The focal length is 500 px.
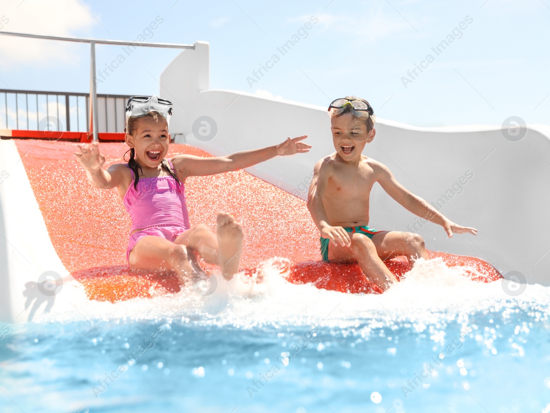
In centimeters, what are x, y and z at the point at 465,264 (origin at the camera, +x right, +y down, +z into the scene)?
(120, 37, 316)

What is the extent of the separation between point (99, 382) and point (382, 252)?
1.77 m

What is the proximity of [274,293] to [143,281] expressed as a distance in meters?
0.67

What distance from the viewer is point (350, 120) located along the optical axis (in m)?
2.89

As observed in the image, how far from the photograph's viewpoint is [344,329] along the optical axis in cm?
208

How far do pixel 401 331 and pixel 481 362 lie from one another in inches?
14.1

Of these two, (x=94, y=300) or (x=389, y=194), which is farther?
(x=389, y=194)

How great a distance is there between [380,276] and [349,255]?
1.14ft

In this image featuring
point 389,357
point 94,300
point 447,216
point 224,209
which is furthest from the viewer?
point 224,209

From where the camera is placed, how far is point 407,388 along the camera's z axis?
5.24ft

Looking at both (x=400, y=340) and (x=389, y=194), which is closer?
(x=400, y=340)

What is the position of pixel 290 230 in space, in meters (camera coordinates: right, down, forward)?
(0.13, 0.19, 4.08)

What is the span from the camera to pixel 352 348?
188cm

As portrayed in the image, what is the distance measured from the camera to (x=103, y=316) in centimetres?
225

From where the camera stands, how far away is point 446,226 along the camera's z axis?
2830mm

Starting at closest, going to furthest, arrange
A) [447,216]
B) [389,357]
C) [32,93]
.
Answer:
[389,357] < [447,216] < [32,93]

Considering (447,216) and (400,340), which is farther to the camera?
(447,216)

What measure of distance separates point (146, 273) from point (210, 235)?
448 millimetres

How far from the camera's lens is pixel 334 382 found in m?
1.62

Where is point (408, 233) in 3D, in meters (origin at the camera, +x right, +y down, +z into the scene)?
(0.76, 0.16, 2.85)

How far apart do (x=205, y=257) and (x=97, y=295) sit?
0.55 m

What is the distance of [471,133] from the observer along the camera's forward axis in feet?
11.9

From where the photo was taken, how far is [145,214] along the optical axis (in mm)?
2853
